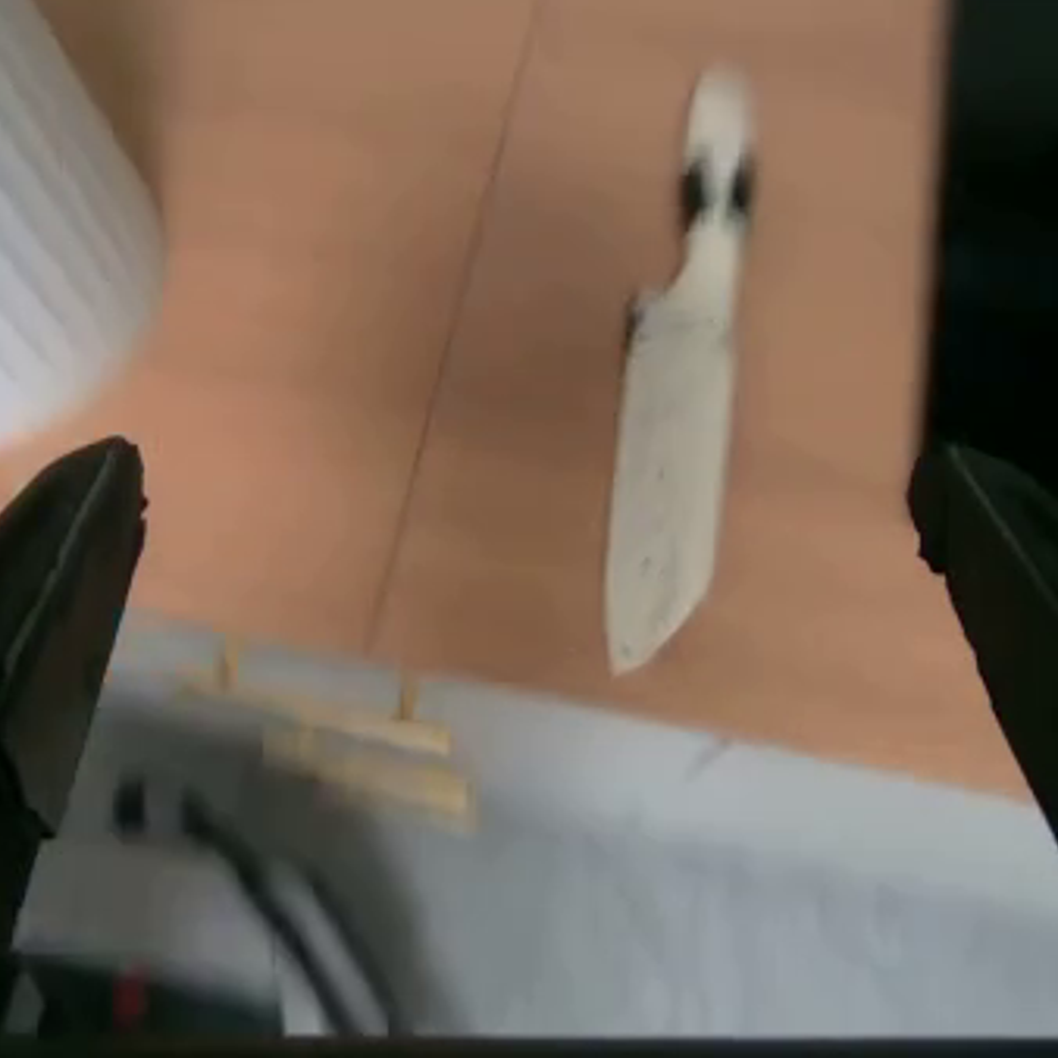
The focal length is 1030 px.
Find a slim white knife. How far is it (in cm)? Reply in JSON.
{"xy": [674, 417], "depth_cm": 41.7}
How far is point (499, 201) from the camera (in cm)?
47.4
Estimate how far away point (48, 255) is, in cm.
36.4
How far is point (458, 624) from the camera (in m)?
0.405
